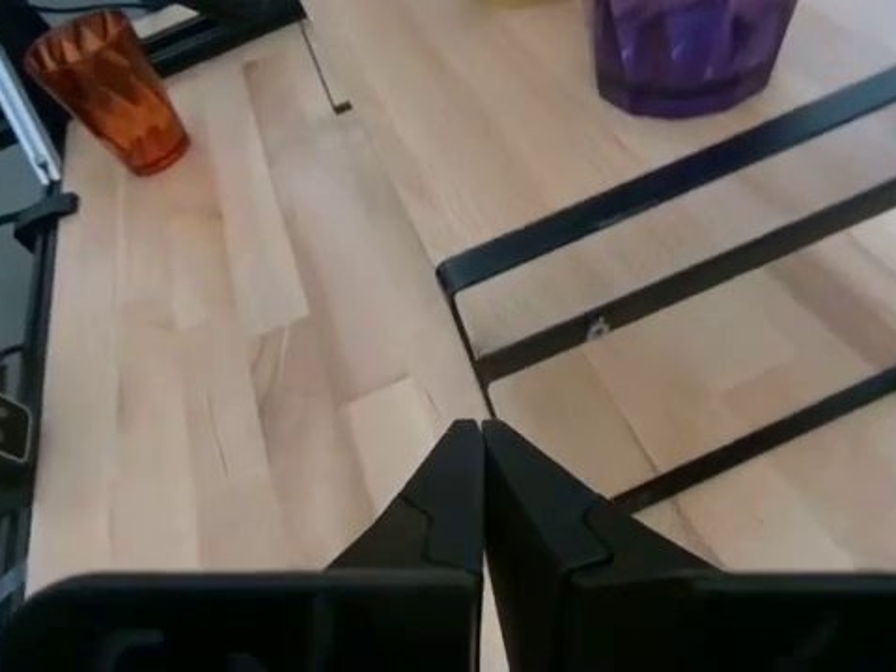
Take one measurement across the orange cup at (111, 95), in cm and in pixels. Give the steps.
Physical size ≈ 7.3 cm
Edge pixels: (85, 122), (147, 60)
Size in pixels = √((147 − 85)² + (122 − 60)²) = 88 px
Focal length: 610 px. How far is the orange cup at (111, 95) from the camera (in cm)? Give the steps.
Distance = focal length × physical size / size in pixels = 610 × 7.3 / 88 = 50.6 cm
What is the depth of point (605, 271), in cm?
17.7
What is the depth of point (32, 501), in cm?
37.0
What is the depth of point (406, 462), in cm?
32.3
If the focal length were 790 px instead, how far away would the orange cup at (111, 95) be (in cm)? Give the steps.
Distance = focal length × physical size / size in pixels = 790 × 7.3 / 88 = 65.5 cm
